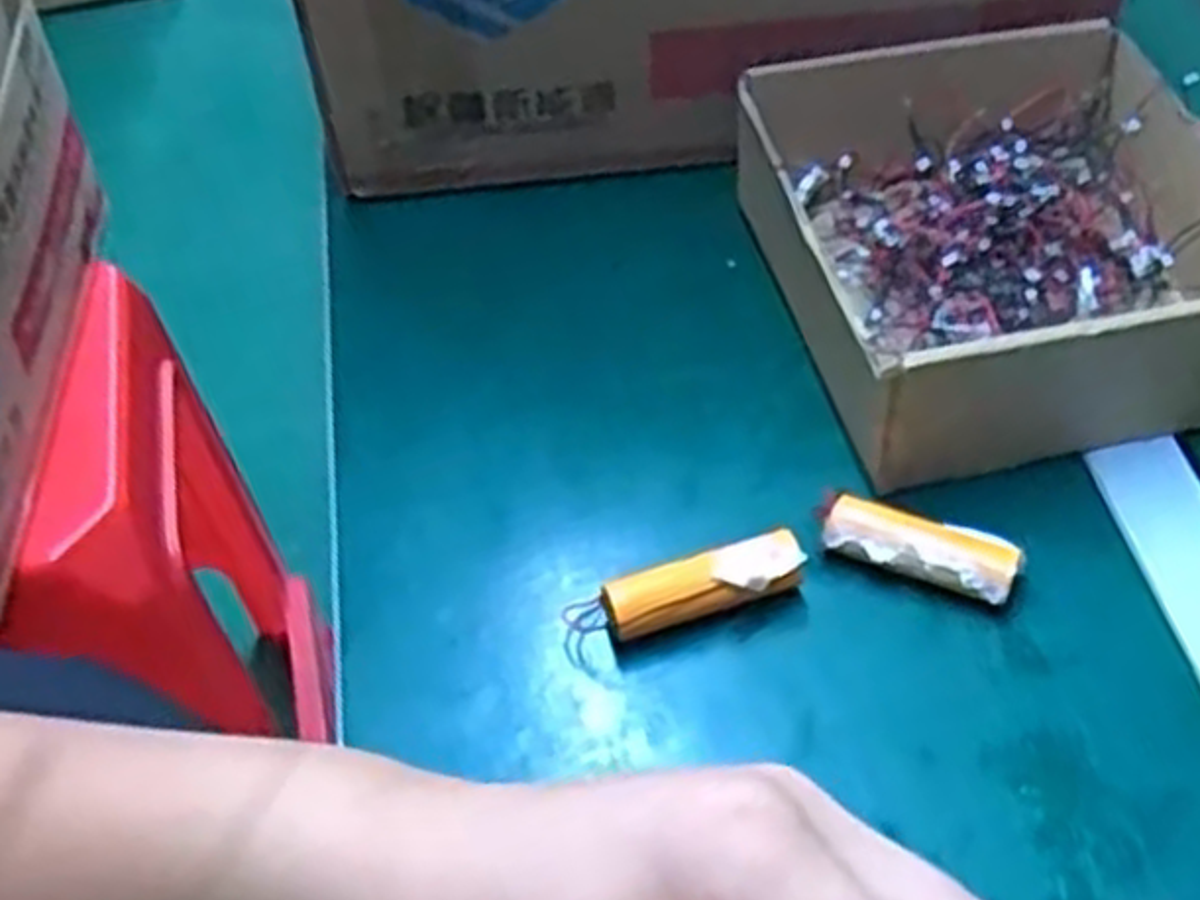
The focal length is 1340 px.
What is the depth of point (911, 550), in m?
0.48
